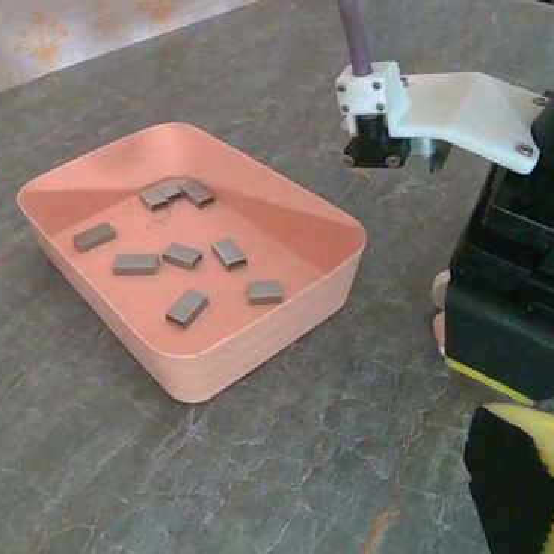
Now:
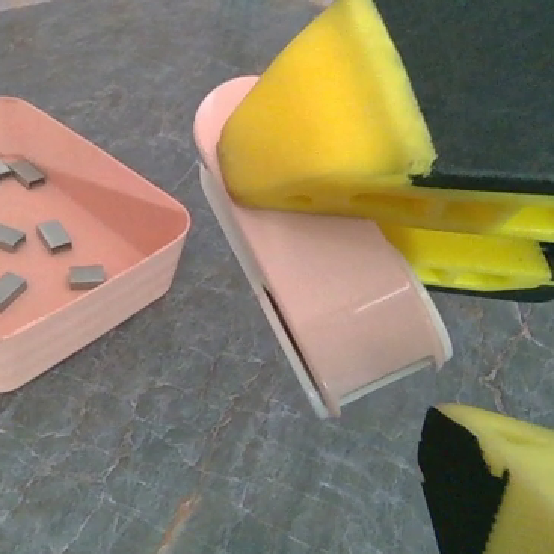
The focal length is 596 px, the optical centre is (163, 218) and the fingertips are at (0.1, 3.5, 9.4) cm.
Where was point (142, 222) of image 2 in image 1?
[315, 237]
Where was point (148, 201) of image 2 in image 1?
[320, 216]
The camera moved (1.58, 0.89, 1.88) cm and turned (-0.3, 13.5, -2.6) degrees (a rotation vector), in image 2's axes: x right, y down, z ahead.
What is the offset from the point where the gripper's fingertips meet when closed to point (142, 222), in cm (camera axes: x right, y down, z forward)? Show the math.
Same point in image 1: (315, 237)
Lens distortion: small
Without the rotation = (315, 237) rotated by (0.3, -13.5, 2.6) degrees = (171, 237)
Disparity in x = 171 − 142 = 29 px
Pixels from centre = 171 − 163 = 8 px
Depth = (focal length × move right − pixels from centre × move ahead) / disparity = (596 × 1.58 − 8 × 1.88) / 29 = (941.68 − 15.04) / 29 = 926.64 / 29 = 32.0 cm
Right of the camera = (x − centre x) × depth / focal length = (142 − 163) × 32.0 / 596 = -1.1 cm
Down from the camera = (y − centre y) × depth / focal length = (222 − 218) × 32.0 / 596 = 0.2 cm
Offset = (right, down, depth) − fingertips = (-1.1, 0.2, 32.0) − (0.1, 3.5, 9.4) = (-1.2, -3.3, 22.6) cm
Between the fingers? no
